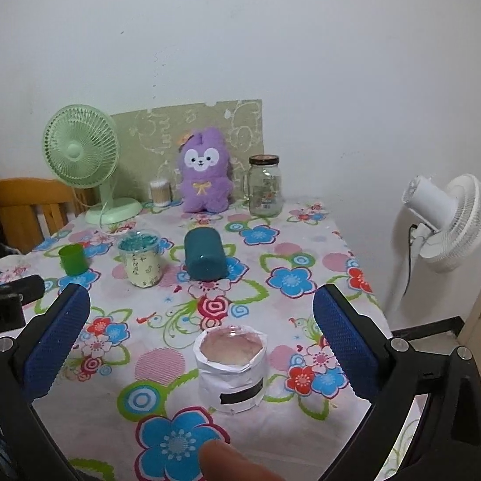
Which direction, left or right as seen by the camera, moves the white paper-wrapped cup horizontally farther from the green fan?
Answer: Right
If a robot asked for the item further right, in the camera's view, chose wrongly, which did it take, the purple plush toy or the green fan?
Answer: The green fan
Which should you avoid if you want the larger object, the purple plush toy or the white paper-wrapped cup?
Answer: The white paper-wrapped cup
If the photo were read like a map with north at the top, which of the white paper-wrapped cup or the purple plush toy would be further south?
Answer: The white paper-wrapped cup
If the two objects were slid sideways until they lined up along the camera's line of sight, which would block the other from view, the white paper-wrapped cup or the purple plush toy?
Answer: The white paper-wrapped cup
